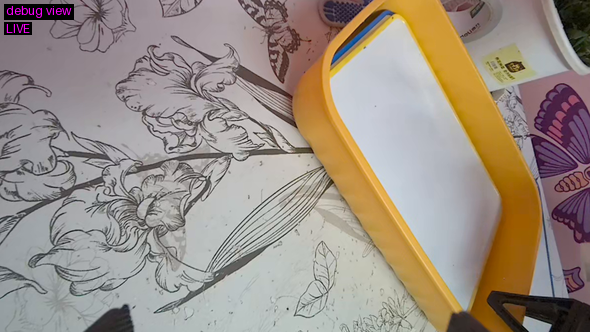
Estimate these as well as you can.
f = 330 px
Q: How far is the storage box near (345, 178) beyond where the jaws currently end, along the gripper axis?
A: 0.194 metres
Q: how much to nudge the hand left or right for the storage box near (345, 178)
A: 0.050 metres to the right
